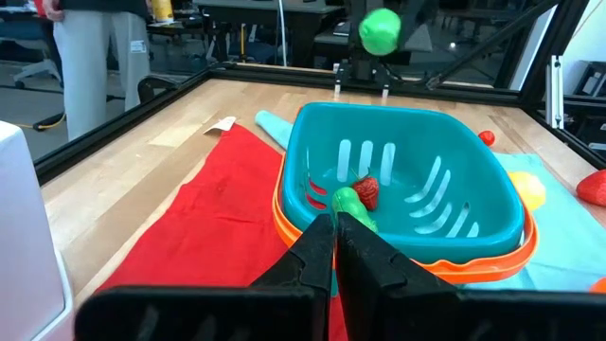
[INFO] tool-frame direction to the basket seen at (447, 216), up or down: down
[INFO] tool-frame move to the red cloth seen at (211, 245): left by 3.7 inches, down by 3.8 inches and forward by 5.4 inches
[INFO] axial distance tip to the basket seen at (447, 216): 6.3 inches
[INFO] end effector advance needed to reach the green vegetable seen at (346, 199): 6.8 inches
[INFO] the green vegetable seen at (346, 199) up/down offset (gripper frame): down by 2.7 inches
